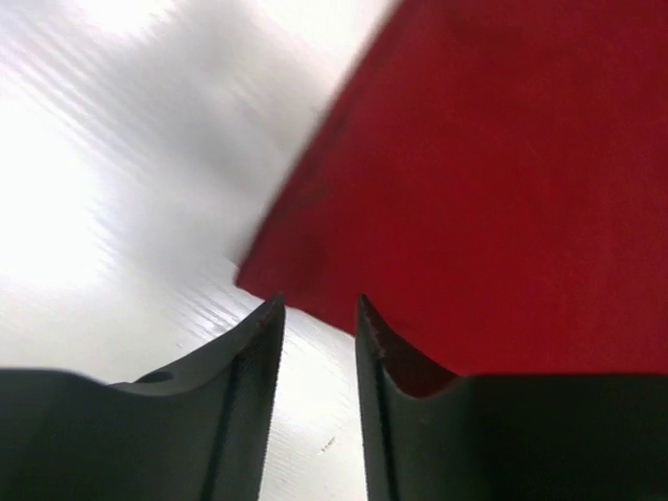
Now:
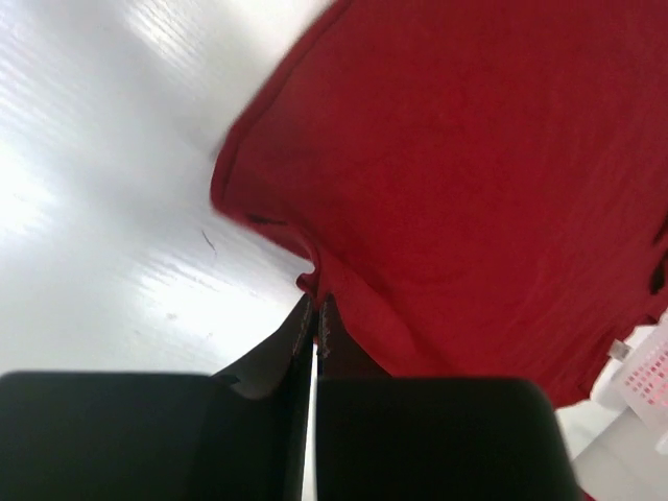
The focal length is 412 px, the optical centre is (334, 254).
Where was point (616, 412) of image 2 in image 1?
out of view
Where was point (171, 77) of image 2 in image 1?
[254, 31]
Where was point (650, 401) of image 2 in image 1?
out of view
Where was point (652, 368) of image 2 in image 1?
out of view
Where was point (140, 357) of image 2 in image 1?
hidden
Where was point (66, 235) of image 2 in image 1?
[113, 212]
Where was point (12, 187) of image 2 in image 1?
[60, 145]
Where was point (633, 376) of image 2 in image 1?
out of view
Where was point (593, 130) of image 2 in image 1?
out of view
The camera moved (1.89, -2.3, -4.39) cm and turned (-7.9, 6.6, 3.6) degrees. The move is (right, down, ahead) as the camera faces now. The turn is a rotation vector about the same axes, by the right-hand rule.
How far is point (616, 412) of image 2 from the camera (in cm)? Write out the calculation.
Match in image 1: out of view, so can't triangulate
Estimated depth ≈ 79.9 cm
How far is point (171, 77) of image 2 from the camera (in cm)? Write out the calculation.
Match in image 1: (254, 31)
Lens distortion: small
Without the rotation = (254, 31) rotated by (7.9, -6.6, -3.6) degrees = (176, -50)
Parallax in y = -50 − 77 = -127 px
Pixels from centre = -50 − 254 = -304 px
Depth = (focal length × move down − pixels from centre × move ahead) / parallax = (412 × (-2.3) − (-304) × (-4.39)) / (-127) = (-947.6 − 1334.56) / (-127) = -2282.16 / (-127) = 18.0 cm
